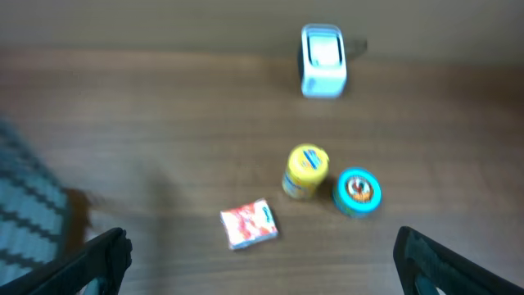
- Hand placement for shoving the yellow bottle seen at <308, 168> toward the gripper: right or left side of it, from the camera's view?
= right
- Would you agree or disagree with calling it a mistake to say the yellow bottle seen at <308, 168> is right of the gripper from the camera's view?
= disagree
